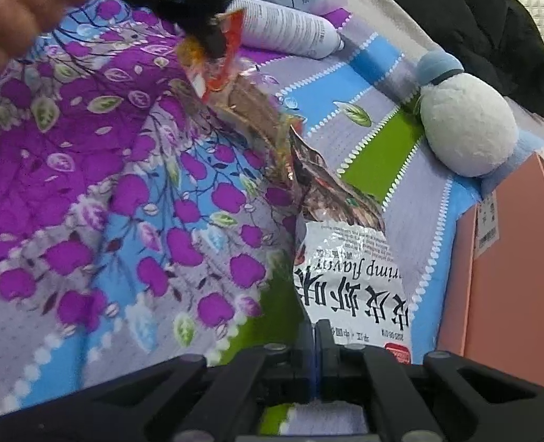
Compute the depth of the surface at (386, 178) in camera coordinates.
Looking through the camera, the surface at (386, 178) is about 36.4 cm away.
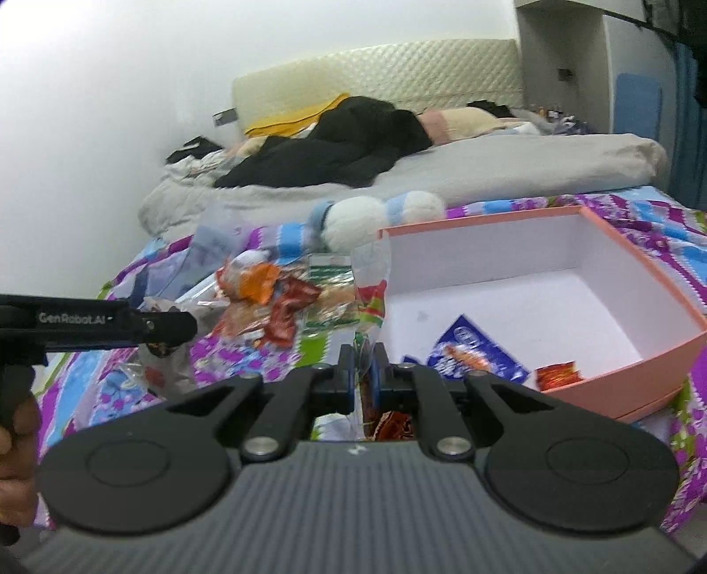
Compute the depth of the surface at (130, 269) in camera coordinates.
Looking through the camera, the surface at (130, 269) is about 72.3 cm away.
